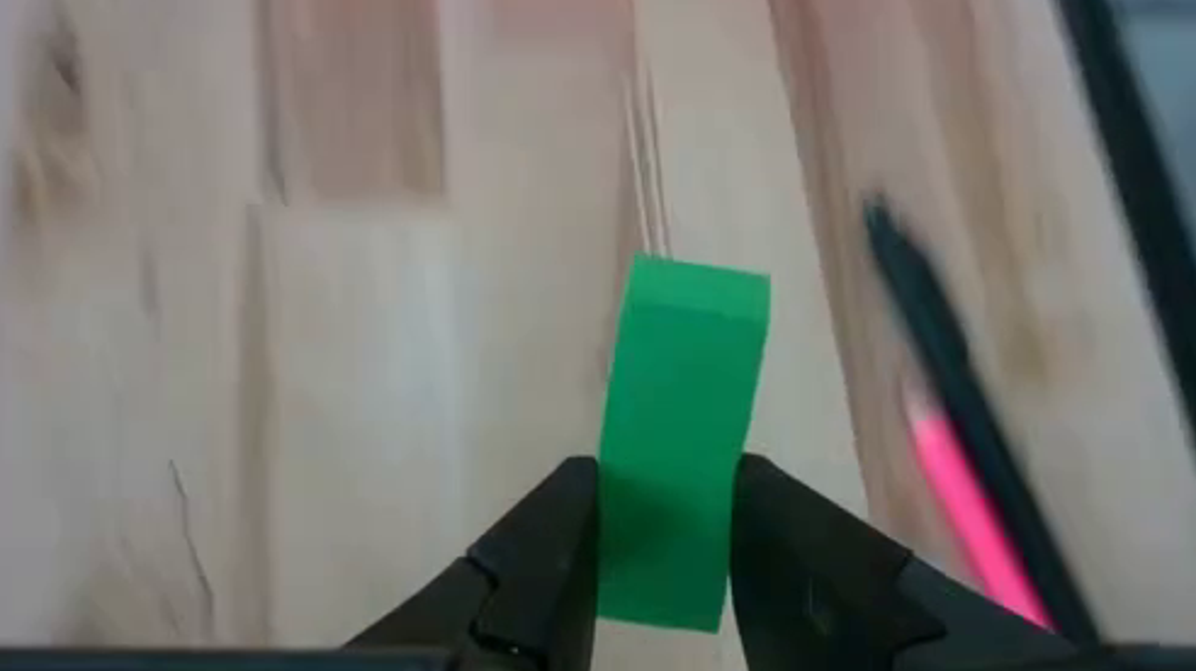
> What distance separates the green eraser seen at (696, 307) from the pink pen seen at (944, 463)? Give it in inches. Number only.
4.7
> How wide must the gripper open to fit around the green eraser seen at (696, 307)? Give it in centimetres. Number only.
1.6
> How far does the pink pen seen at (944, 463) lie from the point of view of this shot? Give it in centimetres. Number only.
18.2
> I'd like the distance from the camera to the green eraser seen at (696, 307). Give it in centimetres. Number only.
8.9
